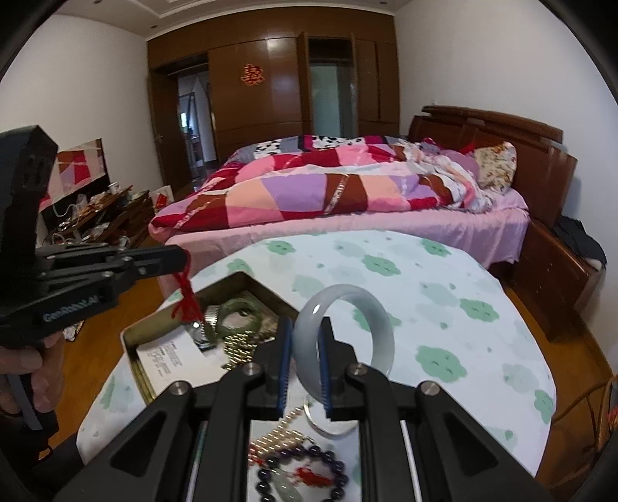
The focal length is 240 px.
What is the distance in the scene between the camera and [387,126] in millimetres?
2842

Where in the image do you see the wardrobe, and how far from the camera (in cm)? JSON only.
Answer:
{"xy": [278, 96], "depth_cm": 256.3}

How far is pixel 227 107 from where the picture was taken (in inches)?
100.71

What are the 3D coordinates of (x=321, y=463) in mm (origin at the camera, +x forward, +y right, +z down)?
(159, 18, 182)

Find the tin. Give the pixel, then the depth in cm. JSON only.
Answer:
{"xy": [165, 328], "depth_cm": 28.0}

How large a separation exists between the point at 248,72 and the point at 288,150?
5.986 feet

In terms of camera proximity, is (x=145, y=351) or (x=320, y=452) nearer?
(x=320, y=452)

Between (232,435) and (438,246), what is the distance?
469 mm

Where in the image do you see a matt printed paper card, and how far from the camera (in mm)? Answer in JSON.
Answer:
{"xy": [170, 357], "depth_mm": 250}

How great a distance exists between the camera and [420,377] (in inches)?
8.69

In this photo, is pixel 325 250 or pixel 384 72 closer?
pixel 325 250

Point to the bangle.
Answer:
[350,328]

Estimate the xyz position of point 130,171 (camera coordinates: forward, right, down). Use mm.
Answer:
(2048, -1966, -1058)

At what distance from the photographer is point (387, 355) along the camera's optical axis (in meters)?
0.135

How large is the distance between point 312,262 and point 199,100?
15.135 feet

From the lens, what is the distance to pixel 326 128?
349.2cm

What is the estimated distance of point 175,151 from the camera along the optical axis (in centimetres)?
311.4

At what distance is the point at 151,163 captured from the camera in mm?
2526

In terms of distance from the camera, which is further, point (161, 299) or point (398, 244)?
point (161, 299)

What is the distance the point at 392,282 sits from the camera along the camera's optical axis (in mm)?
353

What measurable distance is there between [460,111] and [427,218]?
5.123 ft
